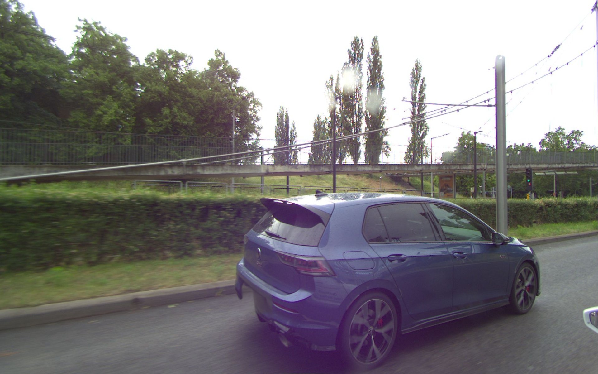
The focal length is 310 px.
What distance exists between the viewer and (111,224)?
5660 mm

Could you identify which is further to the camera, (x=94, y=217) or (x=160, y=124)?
(x=160, y=124)

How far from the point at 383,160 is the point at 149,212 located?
50.0ft

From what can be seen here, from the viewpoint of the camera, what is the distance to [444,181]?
81.1 feet

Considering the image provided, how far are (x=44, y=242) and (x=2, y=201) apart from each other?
81 cm

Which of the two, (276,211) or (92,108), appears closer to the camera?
(276,211)

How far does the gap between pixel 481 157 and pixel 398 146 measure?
31.3 feet

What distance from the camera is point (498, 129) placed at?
32.0 ft

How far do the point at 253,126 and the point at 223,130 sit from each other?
4.77 m

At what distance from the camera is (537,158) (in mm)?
29974

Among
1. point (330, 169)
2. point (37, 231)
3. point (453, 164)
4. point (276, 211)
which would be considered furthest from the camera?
point (453, 164)

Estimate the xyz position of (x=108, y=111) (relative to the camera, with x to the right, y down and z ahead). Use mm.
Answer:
(-18110, -6997, 28859)

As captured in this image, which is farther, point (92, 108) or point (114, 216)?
point (92, 108)

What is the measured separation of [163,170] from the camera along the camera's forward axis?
488 inches

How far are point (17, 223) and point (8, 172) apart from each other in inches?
289

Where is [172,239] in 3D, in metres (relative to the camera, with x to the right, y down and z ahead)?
(-2.60, 0.97, 6.20)

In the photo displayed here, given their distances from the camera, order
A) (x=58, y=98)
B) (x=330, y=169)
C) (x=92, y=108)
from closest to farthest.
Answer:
(x=330, y=169) → (x=92, y=108) → (x=58, y=98)

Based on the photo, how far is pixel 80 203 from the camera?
5.29 m

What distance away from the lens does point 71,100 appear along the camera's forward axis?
39529mm

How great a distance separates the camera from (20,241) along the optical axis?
483 cm

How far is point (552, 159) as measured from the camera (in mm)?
31763

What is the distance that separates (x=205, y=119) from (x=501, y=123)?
1291 inches

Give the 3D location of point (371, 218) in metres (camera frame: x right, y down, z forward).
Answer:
(0.64, 0.26, 2.78)
